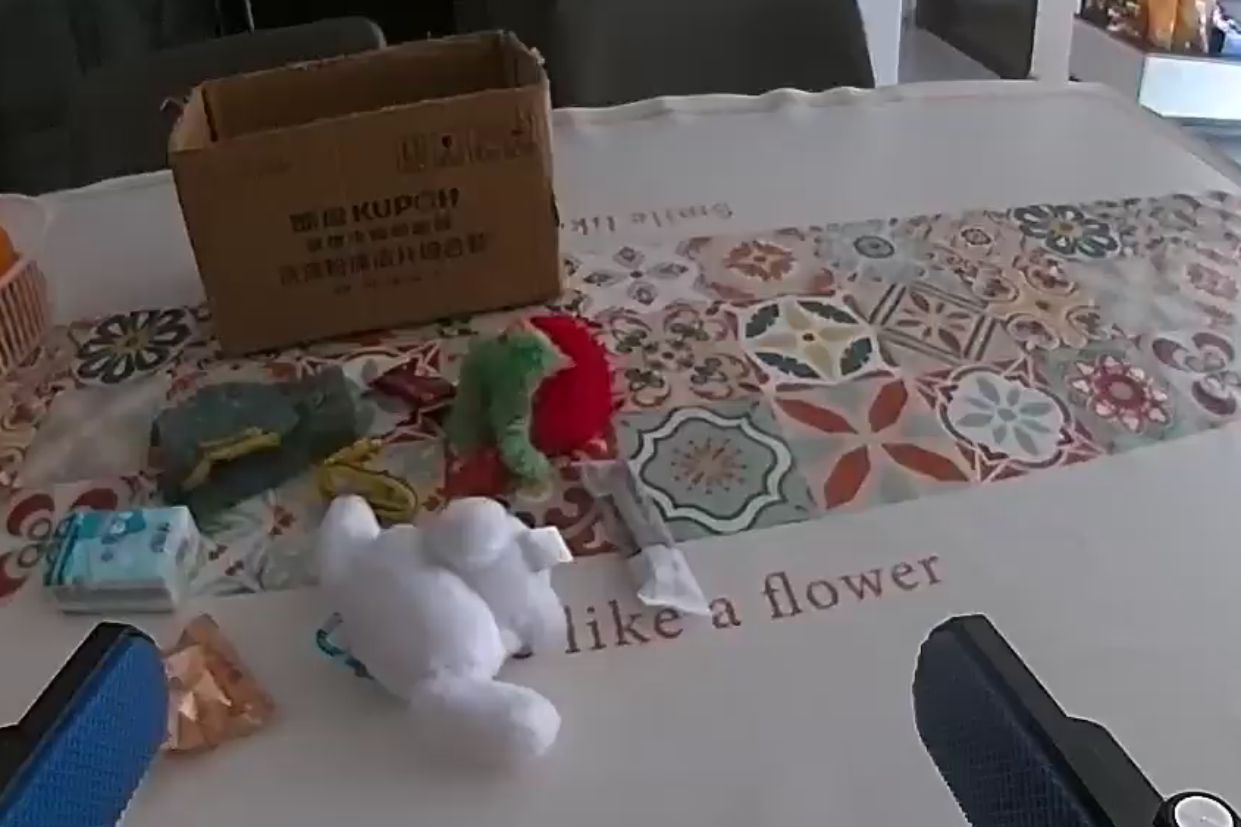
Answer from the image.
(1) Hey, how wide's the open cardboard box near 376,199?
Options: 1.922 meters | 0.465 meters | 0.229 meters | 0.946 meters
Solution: 0.229 meters
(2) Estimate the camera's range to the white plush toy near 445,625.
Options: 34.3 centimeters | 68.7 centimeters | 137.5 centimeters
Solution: 34.3 centimeters
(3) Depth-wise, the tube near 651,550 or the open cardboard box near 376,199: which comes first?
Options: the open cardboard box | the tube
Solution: the tube
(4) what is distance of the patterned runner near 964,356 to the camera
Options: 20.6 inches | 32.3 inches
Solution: 20.6 inches
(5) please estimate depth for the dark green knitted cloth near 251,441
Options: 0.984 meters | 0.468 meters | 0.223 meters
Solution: 0.468 meters
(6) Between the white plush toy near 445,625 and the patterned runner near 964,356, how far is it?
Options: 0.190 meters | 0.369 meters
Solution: 0.369 meters
